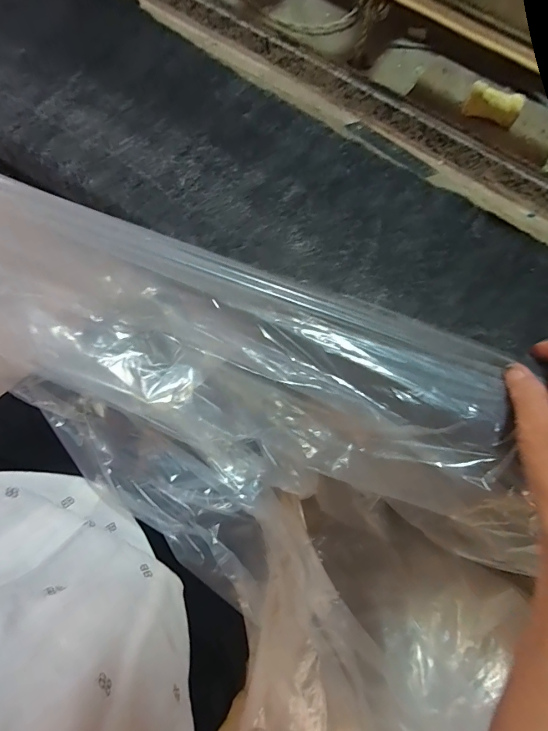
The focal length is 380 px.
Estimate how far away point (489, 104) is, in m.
0.344
